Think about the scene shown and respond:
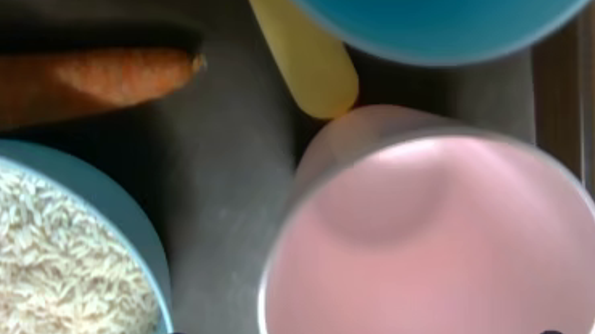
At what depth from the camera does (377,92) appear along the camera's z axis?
177mm

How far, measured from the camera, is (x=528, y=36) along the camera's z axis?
0.088 meters

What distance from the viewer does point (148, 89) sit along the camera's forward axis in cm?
16.4

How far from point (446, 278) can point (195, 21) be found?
0.112m

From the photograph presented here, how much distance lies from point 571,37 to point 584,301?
3.94 inches

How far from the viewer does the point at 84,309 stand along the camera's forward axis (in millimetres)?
185

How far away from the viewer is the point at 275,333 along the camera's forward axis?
4.22 inches

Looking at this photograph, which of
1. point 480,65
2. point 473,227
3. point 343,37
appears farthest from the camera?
point 480,65

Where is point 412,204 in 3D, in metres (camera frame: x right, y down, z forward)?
(0.040, 0.013, 0.177)

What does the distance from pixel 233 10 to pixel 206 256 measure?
87 mm

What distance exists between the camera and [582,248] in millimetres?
108

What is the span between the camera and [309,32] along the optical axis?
6.51 inches

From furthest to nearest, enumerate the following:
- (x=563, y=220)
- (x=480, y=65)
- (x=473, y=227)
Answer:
(x=480, y=65) → (x=473, y=227) → (x=563, y=220)

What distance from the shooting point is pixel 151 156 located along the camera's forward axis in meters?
0.183

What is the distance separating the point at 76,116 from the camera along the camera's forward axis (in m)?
0.166

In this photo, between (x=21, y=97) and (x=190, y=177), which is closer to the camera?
(x=21, y=97)

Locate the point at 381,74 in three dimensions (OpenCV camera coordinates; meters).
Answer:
(0.029, -0.031, 0.176)

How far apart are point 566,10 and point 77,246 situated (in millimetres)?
160

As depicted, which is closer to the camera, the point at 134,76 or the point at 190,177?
the point at 134,76

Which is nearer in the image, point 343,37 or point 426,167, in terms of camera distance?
point 343,37

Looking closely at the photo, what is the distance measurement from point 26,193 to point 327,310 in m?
0.103

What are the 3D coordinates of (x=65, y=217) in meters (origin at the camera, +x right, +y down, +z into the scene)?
(-0.073, 0.016, 0.176)
